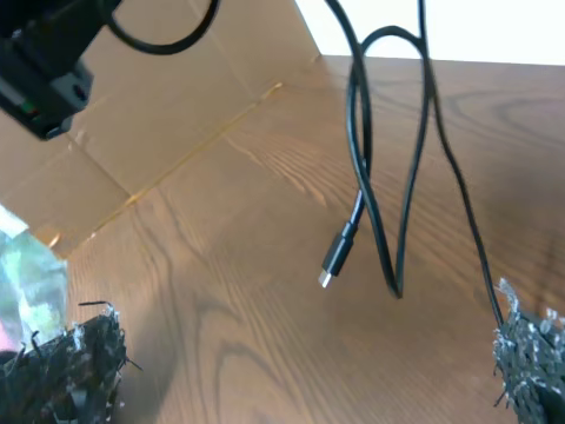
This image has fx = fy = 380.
| depth excess of the surface at <374, 390> over the surface at <110, 368> | 23 centimetres |
| spatial distance the surface at <499, 44> to the surface at <110, 368> | 64 centimetres |
| point-to-point distance the surface at <386, 363>–the surface at <148, 273> | 45 centimetres |
| more distant: the surface at <148, 273> or the surface at <464, 210> | The surface at <148, 273> |
| viewer distance to the surface at <230, 376> | 41 centimetres |
| distance from camera to the surface at <499, 44> | 54 centimetres |
| the surface at <386, 363> observed depth | 33 centimetres |
